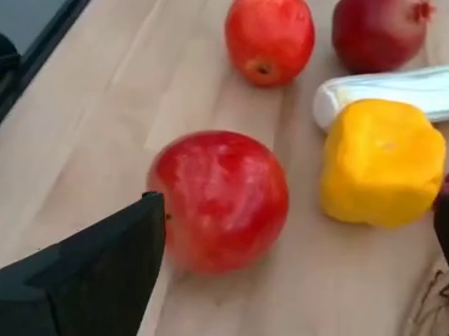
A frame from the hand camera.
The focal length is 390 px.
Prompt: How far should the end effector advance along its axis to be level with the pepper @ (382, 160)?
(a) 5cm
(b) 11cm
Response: (b) 11cm

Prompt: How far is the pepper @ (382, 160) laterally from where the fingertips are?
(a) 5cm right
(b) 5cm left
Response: (a) 5cm right

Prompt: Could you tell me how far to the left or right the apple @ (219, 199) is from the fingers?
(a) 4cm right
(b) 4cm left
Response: (b) 4cm left

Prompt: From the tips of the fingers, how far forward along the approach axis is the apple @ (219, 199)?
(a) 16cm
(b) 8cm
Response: (b) 8cm

